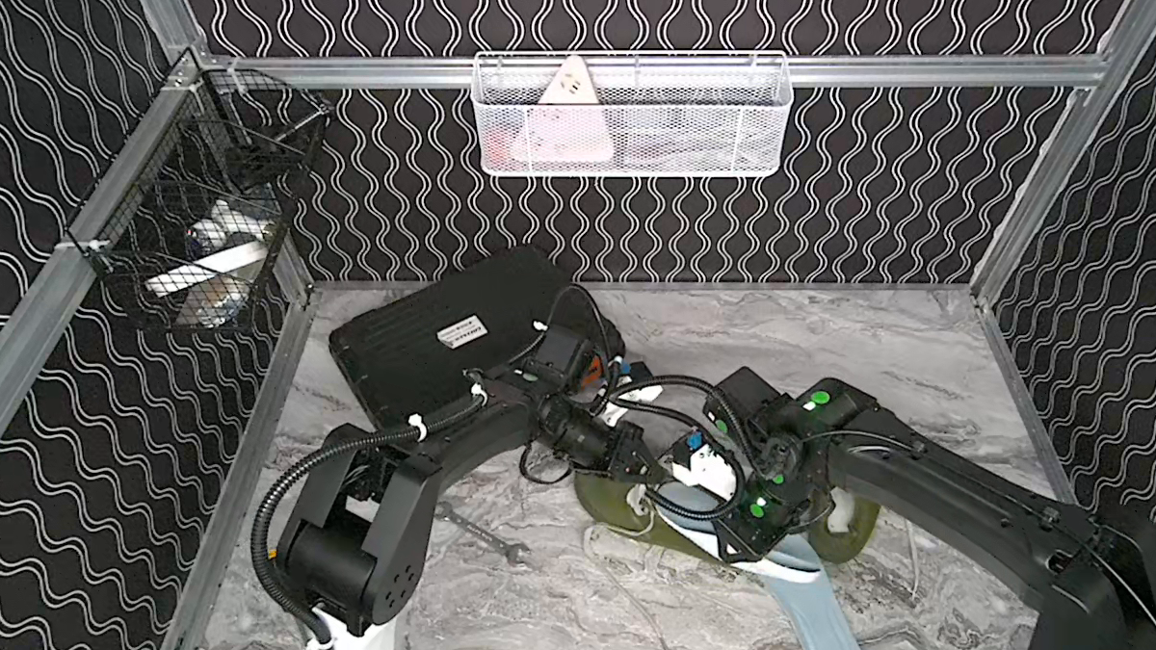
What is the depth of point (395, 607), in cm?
54.0
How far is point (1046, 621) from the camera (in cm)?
45.4
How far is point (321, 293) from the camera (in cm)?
124.4
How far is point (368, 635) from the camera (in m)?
0.548
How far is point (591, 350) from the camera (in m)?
0.817
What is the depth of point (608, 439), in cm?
82.3
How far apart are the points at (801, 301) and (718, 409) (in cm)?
58.9
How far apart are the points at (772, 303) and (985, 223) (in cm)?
36.4
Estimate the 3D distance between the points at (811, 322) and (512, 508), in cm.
57.9
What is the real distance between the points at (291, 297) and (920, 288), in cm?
109.1
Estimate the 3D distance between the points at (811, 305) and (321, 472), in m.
0.894
